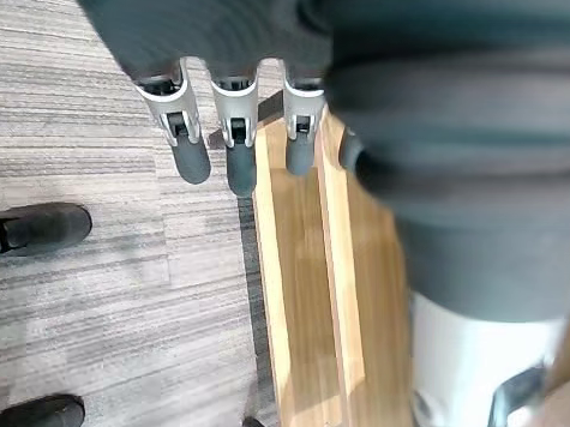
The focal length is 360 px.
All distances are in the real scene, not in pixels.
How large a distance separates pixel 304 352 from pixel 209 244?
24.6 cm

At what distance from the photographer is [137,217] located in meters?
0.557

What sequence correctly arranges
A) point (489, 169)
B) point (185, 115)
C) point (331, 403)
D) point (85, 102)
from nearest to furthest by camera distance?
1. point (489, 169)
2. point (185, 115)
3. point (85, 102)
4. point (331, 403)

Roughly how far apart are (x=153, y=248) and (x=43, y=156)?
199mm

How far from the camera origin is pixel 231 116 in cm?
14.1

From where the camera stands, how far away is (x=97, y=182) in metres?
0.528

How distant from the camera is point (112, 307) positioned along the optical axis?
53.1cm

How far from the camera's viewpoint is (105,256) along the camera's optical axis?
1.735 ft

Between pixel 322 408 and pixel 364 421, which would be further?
pixel 322 408

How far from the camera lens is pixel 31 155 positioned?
484mm

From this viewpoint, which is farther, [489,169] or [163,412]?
[163,412]

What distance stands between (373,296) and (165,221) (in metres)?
0.347

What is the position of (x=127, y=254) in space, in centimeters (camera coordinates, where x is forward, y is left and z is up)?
(54.7, 24.5, -6.4)

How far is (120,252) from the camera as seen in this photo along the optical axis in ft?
1.776

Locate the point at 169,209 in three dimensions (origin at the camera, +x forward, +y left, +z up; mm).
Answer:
(586, 190, 7)

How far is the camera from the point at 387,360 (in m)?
0.438

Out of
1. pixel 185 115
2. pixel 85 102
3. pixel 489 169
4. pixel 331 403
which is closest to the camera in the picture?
pixel 489 169

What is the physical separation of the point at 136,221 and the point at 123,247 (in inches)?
1.79

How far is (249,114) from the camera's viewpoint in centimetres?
14.2

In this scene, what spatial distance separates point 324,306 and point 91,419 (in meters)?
0.403

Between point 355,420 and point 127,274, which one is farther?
point 127,274

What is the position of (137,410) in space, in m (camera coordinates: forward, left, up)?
(0.544, 0.234, -0.312)

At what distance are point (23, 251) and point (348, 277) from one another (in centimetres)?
41.5
